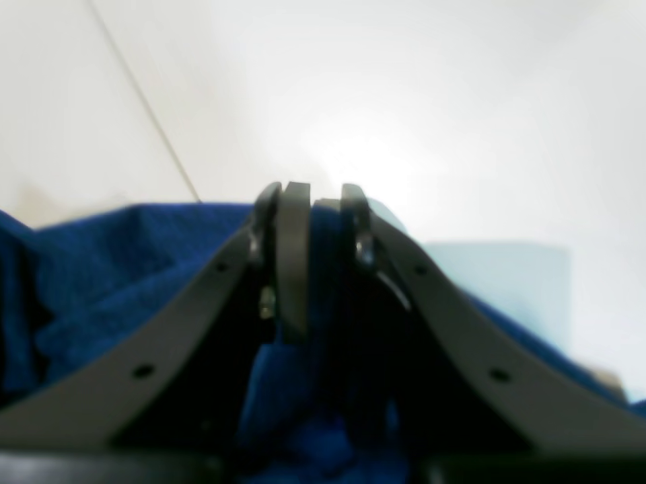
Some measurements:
<question>Which lies at a shorter distance from the camera: the point at (435, 85) or the point at (118, 25)? Reply in plain English.</question>
<answer>The nearer one is the point at (435, 85).</answer>
<question>Which lies at a shorter distance from the camera: the point at (570, 86) or the point at (266, 74)? Reply in plain English.</question>
<answer>The nearer one is the point at (570, 86).</answer>
<question>what's the real distance the point at (118, 25) to the point at (387, 60)
(Unit: cm) Reply in plain English.</question>
<answer>It comes to 11.9 centimeters.</answer>
<question>Find the distance between the point at (387, 60) and the camera. (Unit: cm) Reply in plain English.</question>
<answer>The camera is 13.2 centimeters from the point at (387, 60).</answer>
<question>How far is it from the point at (266, 74) over to the point at (354, 49) in cm? Reply in plain English.</question>
<answer>Best guess: 3.5 centimeters.</answer>
